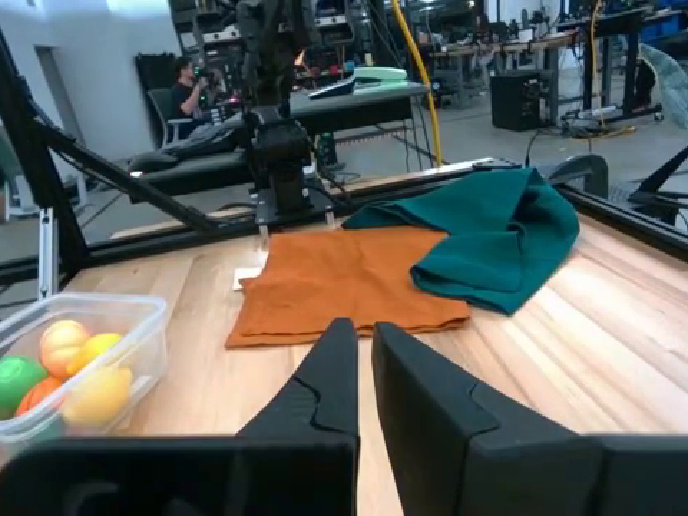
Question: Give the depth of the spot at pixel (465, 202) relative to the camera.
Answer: ~23.9 inches.

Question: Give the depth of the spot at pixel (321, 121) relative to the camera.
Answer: ~40.7 inches.

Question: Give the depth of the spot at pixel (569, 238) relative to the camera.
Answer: ~20.9 inches.

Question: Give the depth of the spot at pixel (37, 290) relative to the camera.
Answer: ~24.7 inches.

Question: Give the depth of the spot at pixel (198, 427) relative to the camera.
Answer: ~13.8 inches.

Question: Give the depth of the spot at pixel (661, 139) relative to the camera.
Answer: ~141.2 inches.

